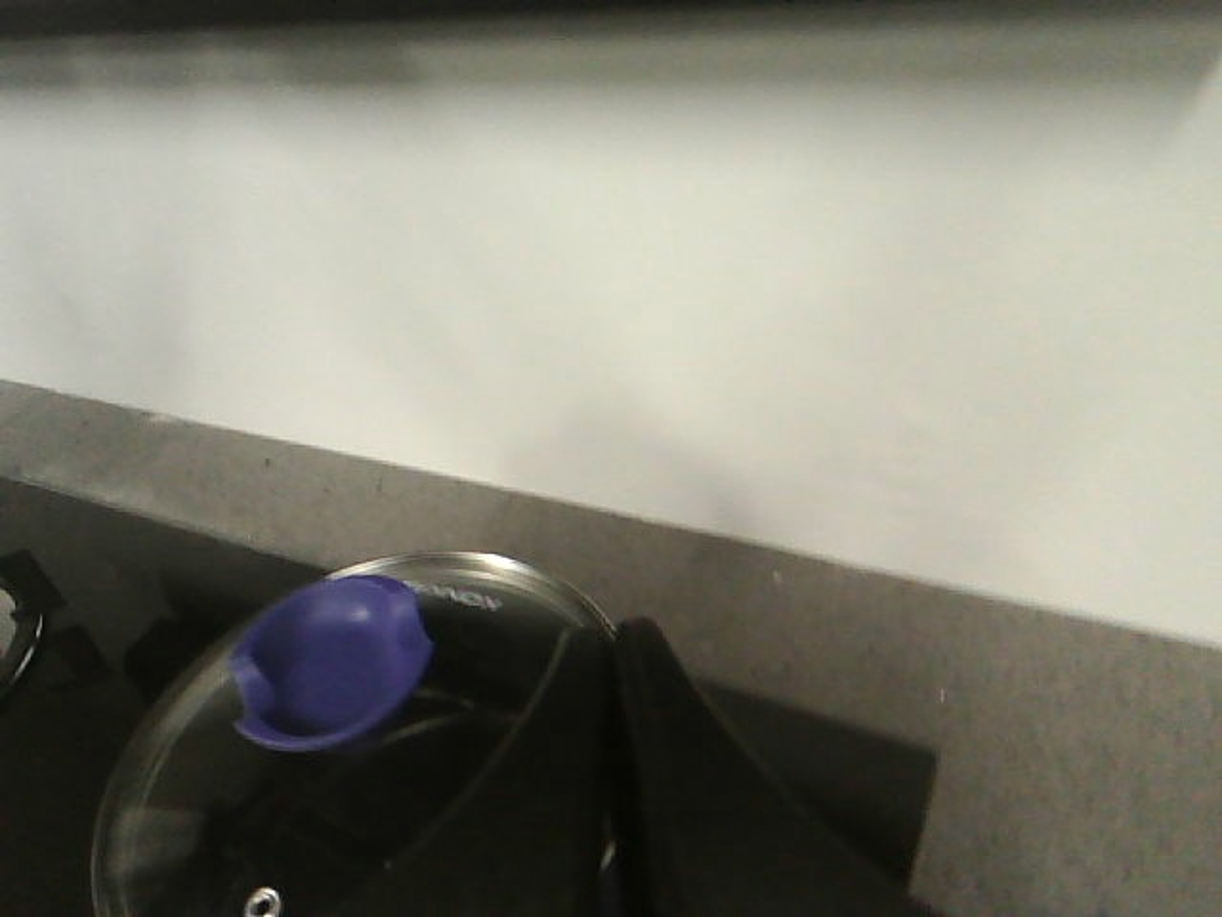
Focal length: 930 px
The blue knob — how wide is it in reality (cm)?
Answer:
It measures about 5.8 centimetres.
